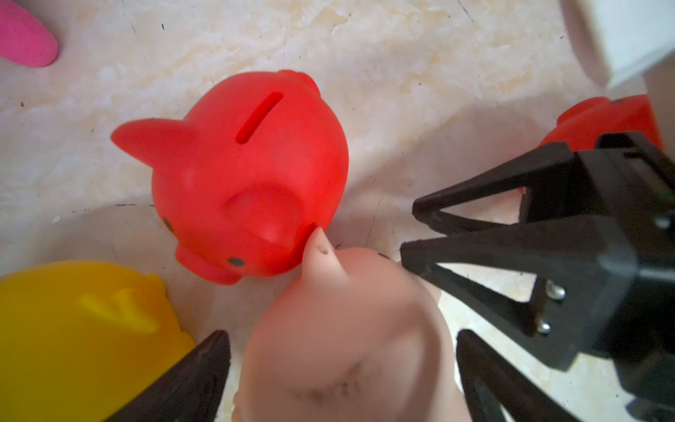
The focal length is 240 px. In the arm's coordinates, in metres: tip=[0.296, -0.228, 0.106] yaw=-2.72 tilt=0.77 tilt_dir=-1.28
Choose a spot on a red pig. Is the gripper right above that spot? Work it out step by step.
Red pig: pixel (256, 174)
Spot straight below the gripper: (325, 314)
Gap right in the picture ~ -0.037 m
Gap up in the picture ~ 0.064 m
Picture right, in the arm's axes = (cos(yaw), sin(yaw)) = (cos(-2.72), sin(-2.72)) = (-0.912, -0.409)
Picture up, in the arm's axes = (-sin(yaw), cos(yaw)) = (0.409, -0.912)
Move = gap right * picture right + gap up * picture up = -0.037 * (-0.912, -0.409) + 0.064 * (0.409, -0.912) = (0.060, -0.043) m
New position = tip + move = (0.296, -0.228) + (0.060, -0.043) = (0.356, -0.271) m
Length of the move = sqrt(0.060**2 + (-0.043)**2) = 0.074 m
Lined up (within 0.02 m)? 0.074 >= 0.02, so no
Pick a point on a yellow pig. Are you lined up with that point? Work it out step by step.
Yellow pig: pixel (83, 328)
Spot straight below the gripper: (325, 314)
Gap right in the picture ~ -0.106 m
Gap up in the picture ~ 0.005 m (measured in the arm's xy plane; from this camera angle, the point appears below the landing spot)
Picture right, in the arm's axes = (cos(yaw), sin(yaw)) = (cos(-2.72), sin(-2.72)) = (-0.912, -0.409)
Picture up, in the arm's axes = (-sin(yaw), cos(yaw)) = (0.409, -0.912)
Move = gap right * picture right + gap up * picture up = -0.106 * (-0.912, -0.409) + 0.005 * (0.409, -0.912) = (0.099, 0.039) m
New position = tip + move = (0.296, -0.228) + (0.099, 0.039) = (0.395, -0.189) m
Length of the move = sqrt(0.099**2 + 0.039**2) = 0.106 m
Lined up (within 0.02 m)? 0.106 >= 0.02, so no
